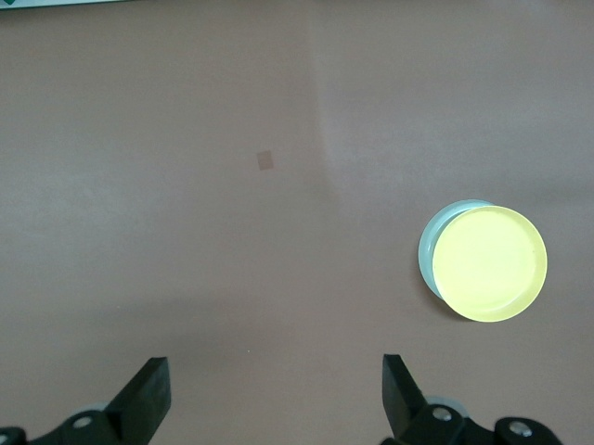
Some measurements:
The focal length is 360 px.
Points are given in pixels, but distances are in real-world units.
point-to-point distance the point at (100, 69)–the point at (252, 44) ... 25.4 centimetres
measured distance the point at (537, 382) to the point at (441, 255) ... 28.7 centimetres
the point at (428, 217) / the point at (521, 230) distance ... 14.0 centimetres
